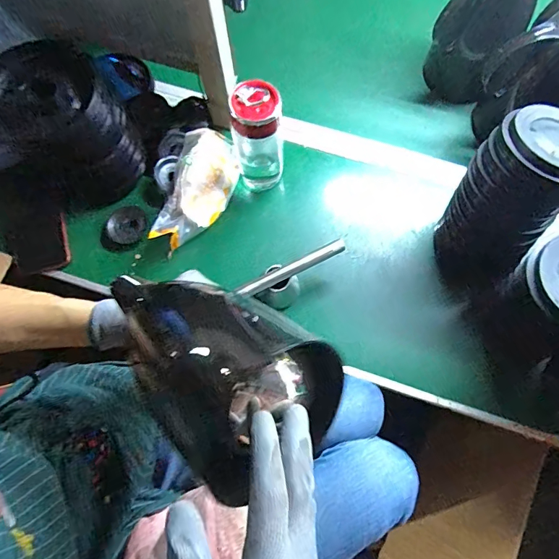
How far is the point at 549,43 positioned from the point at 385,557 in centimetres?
79.1

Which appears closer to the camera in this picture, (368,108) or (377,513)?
(377,513)

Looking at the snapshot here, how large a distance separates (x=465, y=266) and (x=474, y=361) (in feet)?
0.449

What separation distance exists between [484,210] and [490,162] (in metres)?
0.068

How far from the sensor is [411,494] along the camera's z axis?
453 mm

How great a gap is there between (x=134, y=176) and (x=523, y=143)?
0.548 metres

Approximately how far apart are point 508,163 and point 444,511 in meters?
0.527

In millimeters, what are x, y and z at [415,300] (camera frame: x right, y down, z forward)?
(206, 31, 613)

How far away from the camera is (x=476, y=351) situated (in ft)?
1.904

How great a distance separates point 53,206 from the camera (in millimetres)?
684

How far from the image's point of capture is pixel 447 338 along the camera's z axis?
1.951 ft

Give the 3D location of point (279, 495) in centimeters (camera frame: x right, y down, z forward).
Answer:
(0.0, 12.6, 24.4)

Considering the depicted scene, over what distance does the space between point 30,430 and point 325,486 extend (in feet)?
1.069

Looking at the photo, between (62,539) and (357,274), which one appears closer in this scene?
(62,539)

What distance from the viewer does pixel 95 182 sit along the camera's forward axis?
653 mm

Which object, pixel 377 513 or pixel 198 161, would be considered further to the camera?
pixel 198 161

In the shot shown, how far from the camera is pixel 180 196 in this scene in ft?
1.925

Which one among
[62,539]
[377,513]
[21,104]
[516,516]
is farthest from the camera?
[516,516]

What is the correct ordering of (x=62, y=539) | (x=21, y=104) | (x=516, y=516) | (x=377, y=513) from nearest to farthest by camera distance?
(x=62, y=539) → (x=377, y=513) → (x=21, y=104) → (x=516, y=516)

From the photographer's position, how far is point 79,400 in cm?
50.5

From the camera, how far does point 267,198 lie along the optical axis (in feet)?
2.165

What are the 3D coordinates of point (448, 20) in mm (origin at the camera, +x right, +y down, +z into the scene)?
(253, -386, 594)

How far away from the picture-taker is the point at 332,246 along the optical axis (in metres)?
0.560
